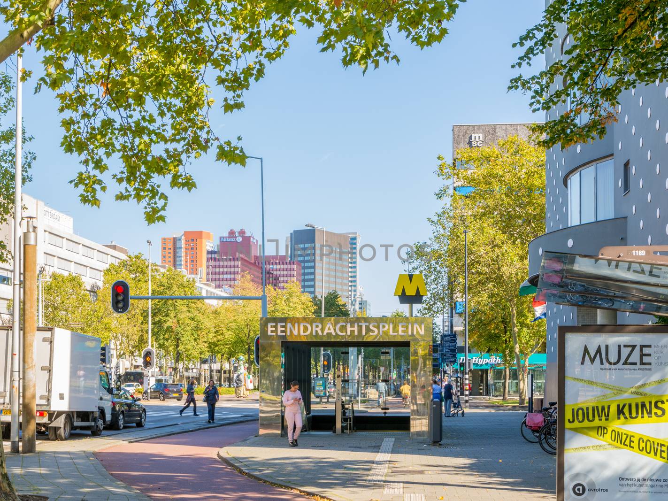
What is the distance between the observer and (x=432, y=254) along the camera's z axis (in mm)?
57618

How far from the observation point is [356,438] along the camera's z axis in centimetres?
2251

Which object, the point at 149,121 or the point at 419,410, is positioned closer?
the point at 149,121

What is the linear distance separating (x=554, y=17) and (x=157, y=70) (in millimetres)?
5774

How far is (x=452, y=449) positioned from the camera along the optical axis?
63.3 ft

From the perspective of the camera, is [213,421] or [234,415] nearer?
[213,421]

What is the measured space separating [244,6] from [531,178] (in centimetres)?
4146

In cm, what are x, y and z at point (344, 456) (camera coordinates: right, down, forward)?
(20, 402, 1707)

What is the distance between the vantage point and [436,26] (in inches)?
437

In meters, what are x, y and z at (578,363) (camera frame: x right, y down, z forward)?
(2.33, 1.08, 8.36)

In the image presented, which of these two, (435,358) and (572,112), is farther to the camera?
(435,358)

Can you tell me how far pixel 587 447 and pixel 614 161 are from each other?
58.6 ft

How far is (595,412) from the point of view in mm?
8368

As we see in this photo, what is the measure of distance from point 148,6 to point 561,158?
23.1 metres

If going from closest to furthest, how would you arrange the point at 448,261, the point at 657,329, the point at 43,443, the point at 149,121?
1. the point at 657,329
2. the point at 149,121
3. the point at 43,443
4. the point at 448,261

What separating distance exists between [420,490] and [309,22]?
20.9ft

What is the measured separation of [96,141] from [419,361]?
12.7m

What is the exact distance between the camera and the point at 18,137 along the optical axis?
18.1 metres

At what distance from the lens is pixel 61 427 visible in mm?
22226

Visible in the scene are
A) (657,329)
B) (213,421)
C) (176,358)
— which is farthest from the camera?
(176,358)

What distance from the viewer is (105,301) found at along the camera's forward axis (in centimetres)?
7146

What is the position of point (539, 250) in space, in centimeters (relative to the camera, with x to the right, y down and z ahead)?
(706, -2, 3022)

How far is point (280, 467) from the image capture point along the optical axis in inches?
583
